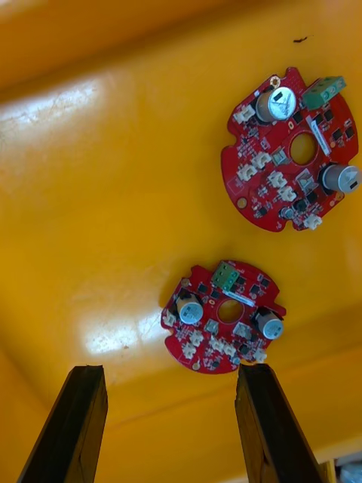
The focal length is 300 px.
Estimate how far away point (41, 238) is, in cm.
19.0
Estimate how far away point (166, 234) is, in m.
0.20
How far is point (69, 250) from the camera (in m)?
0.20
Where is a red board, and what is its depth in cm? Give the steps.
Location: (250, 138)
Edge pixels: (236, 206), (343, 99)
Apparent size = √((343 − 236)² + (206 − 99)²) = 151 px
Physical size ≈ 9.0 cm
Distance = focal length × physical size ÷ apparent size = 300 × 9.0 ÷ 151 = 17.9 cm
